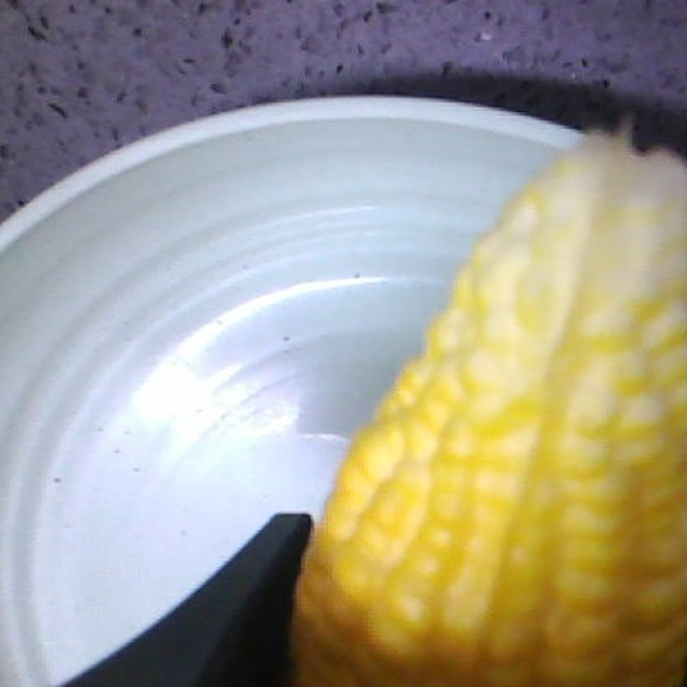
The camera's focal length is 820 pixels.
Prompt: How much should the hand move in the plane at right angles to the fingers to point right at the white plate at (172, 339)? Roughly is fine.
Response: 0.05 m left, then 0.02 m up

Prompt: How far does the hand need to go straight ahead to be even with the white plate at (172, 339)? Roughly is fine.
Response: 0.04 m

